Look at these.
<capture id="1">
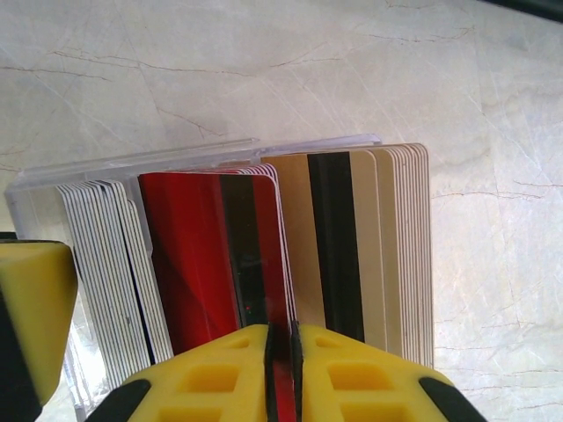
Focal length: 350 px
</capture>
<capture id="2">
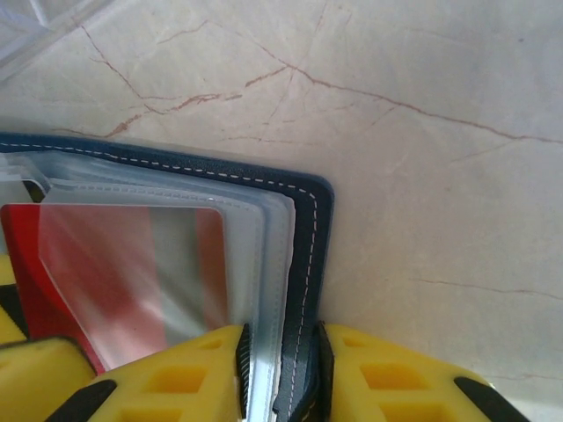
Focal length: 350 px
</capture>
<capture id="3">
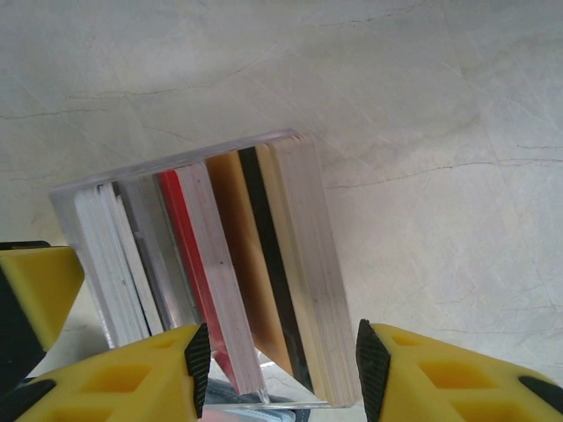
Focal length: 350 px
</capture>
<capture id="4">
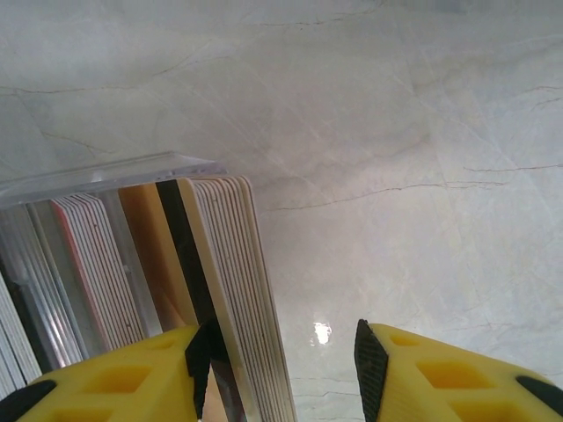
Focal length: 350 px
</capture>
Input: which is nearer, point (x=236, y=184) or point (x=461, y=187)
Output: The closer one is point (x=236, y=184).
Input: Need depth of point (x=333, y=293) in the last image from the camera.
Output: It's about 16.9 centimetres away.
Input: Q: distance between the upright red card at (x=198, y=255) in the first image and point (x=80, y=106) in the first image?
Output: Close to 8.4 centimetres.
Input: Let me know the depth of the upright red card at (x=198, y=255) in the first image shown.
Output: Approximately 9.3 centimetres.
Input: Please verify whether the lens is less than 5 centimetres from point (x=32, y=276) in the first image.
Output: no
